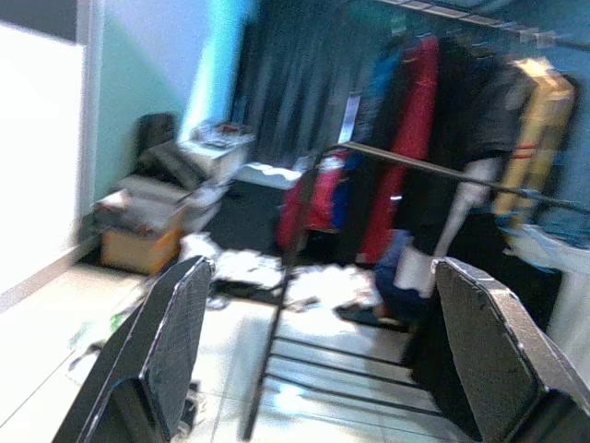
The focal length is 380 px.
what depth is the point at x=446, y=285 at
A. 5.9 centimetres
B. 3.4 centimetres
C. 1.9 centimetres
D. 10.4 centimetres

D

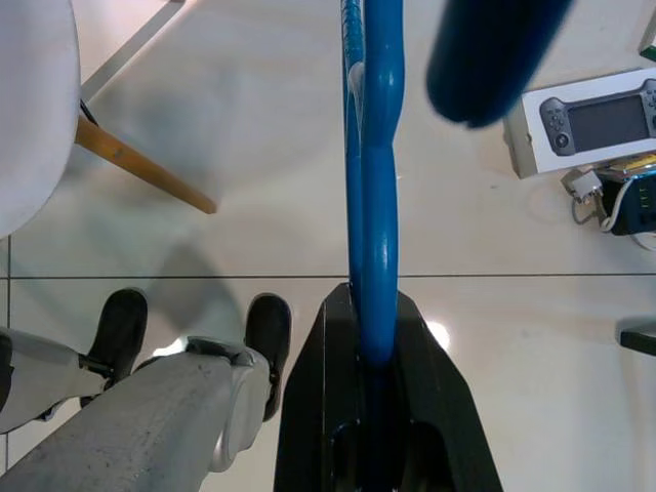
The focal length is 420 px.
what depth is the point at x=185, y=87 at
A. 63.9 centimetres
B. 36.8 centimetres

A

